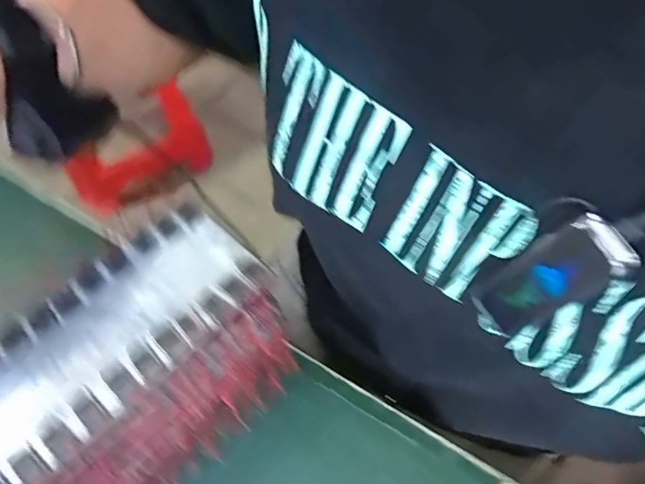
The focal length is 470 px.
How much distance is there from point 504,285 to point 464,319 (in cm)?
3.9

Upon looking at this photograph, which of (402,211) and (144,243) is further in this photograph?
(144,243)

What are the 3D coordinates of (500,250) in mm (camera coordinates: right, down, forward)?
(79, 4, 208)

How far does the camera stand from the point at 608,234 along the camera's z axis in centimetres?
16.8

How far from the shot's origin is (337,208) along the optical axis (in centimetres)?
24.7

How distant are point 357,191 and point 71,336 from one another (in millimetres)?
176

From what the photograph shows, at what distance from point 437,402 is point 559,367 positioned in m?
0.146

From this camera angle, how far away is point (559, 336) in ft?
0.648

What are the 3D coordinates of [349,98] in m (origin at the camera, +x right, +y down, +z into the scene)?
(0.012, -0.062, 0.219)

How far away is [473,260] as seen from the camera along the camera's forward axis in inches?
8.58

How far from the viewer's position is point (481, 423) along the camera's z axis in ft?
0.964

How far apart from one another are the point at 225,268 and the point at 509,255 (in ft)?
0.533

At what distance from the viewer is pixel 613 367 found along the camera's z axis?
0.623ft

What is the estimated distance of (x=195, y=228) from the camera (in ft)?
1.006

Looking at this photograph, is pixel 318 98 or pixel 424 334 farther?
pixel 424 334

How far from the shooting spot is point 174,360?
261mm

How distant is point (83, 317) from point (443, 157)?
0.212 meters

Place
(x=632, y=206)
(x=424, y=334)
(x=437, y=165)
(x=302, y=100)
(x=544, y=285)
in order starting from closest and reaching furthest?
(x=632, y=206)
(x=544, y=285)
(x=437, y=165)
(x=302, y=100)
(x=424, y=334)

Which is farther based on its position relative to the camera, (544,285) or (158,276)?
(158,276)

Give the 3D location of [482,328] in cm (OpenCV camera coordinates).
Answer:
(7.8, 4.2, 22.3)

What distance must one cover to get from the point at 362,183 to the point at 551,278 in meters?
0.096

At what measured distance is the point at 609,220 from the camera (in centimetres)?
16.8

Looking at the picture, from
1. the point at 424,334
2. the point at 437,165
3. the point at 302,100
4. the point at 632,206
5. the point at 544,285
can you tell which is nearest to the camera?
the point at 632,206
